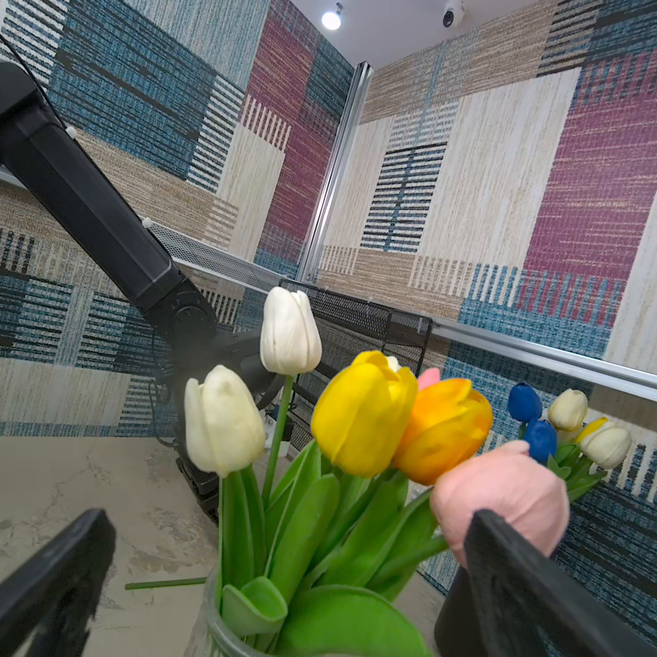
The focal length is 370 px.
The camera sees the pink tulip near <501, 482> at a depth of 4.9 inches.
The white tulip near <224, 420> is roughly 1.3 inches across.
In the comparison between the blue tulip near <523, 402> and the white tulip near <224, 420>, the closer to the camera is the white tulip.
